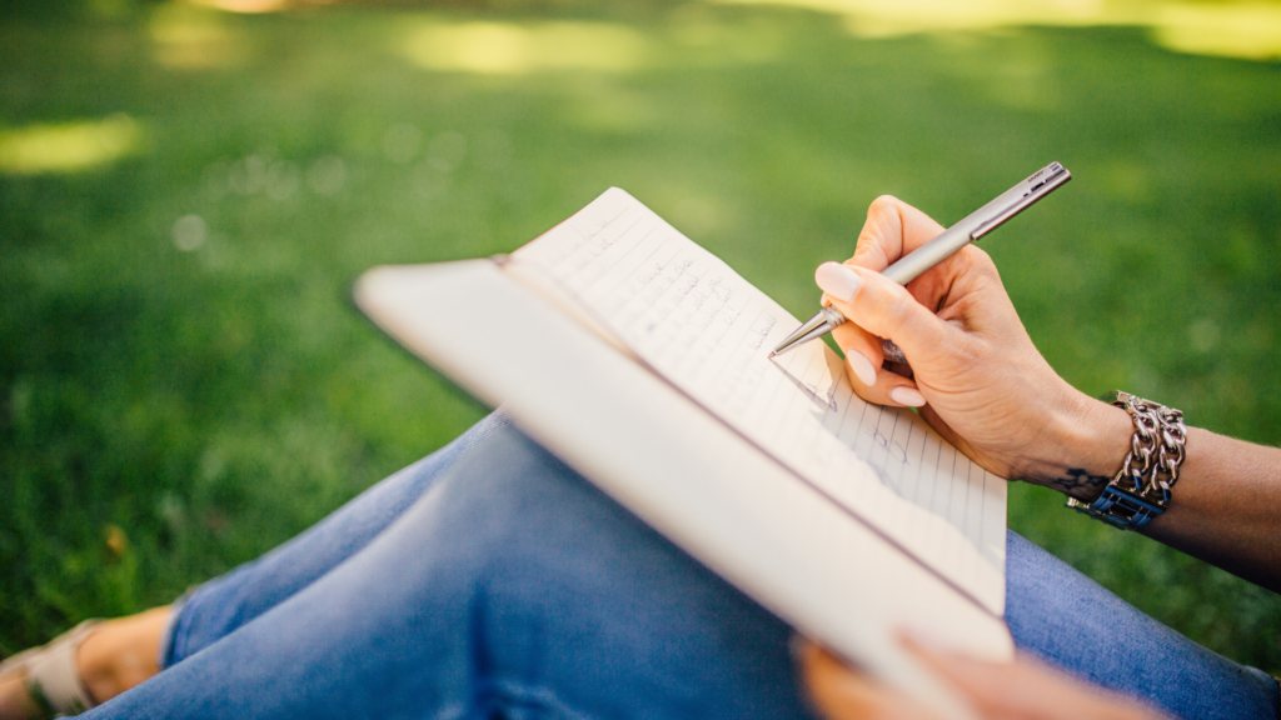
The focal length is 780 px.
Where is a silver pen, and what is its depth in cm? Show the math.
Position in the image: (942, 250)
Edge pixels: (769, 355), (1065, 168)
Span in pixels = √((1065 - 769)² + (355 - 168)²) = 350 px
Actual span ≈ 13.6 cm
Depth = focal length × actual span / span in pixels = 780 × 13.6 / 350 = 30.3 cm
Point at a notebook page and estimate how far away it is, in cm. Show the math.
Position in the image: (778, 393)
Edge pixels: (563, 223), (1001, 561)
Span in pixels = √((1001 - 563)² + (561 - 223)²) = 553 px
Actual span ≈ 18.5 cm
Depth = focal length × actual span / span in pixels = 780 × 18.5 / 553 = 26.1 cm
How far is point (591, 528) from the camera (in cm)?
24.2
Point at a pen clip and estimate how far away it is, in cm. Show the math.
Position in the image: (1026, 196)
Edge pixels: (970, 239), (1066, 168)
Span in pixels = √((1066 - 970)² + (239 - 168)²) = 119 px
Actual span ≈ 4.6 cm
Depth = focal length × actual span / span in pixels = 780 × 4.6 / 119 = 30.2 cm
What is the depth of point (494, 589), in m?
0.23
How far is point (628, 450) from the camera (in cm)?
19.7
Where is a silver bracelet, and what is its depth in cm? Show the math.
Position in the image: (1141, 466)
Edge pixels: (1117, 526), (1166, 408)
Span in pixels = √((1166 - 1117)² + (526 - 408)²) = 128 px
Actual span ≈ 4.9 cm
Depth = focal length × actual span / span in pixels = 780 × 4.9 / 128 = 29.9 cm
